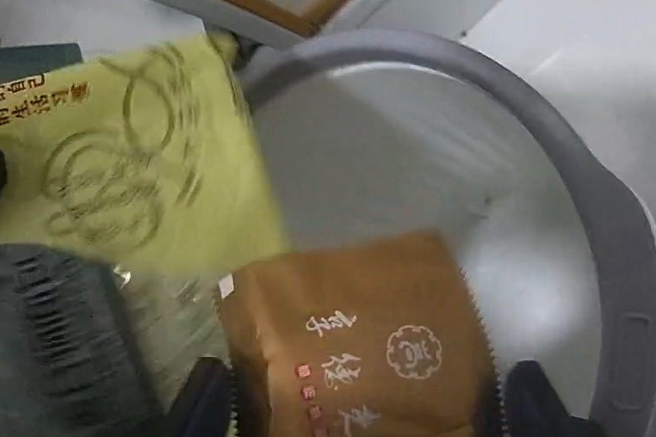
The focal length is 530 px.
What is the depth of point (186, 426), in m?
0.089
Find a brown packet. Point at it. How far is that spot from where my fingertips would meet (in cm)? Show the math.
Where the fingertips would meet: at (374, 377), depth ≈ 12.9 cm
Brown packet: at (366, 392), depth ≈ 10.9 cm
Forward = object depth − fingertip depth = 10.9 − 12.9 = -2.0 cm
Right of the fingertips ≈ -0.2 cm
Down from the fingertips ≈ -0.2 cm
Total distance = √(forward² + right² + down²) = √((-2.0)² + (-0.2)² + (-0.2)²) = 2.0 cm
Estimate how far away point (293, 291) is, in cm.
11.8
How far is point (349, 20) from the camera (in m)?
0.322
